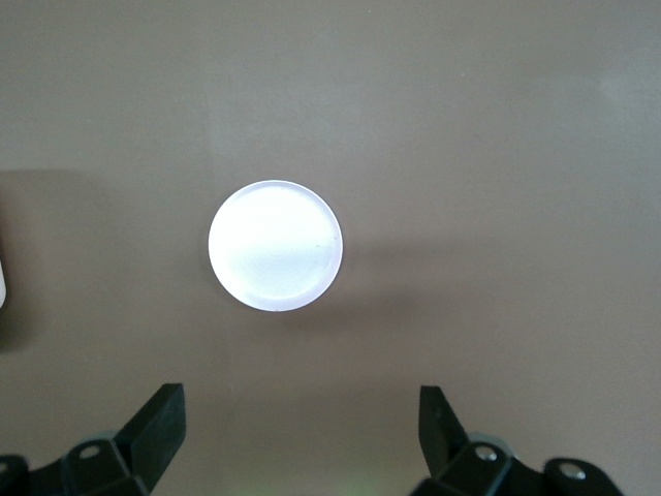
camera range to the pale pink plate at pixel 275,245: 0.570 m
Distance (the pale pink plate at pixel 275,245, pixel 623,405): 0.617 m
pixel 434,466 depth value: 0.128 m
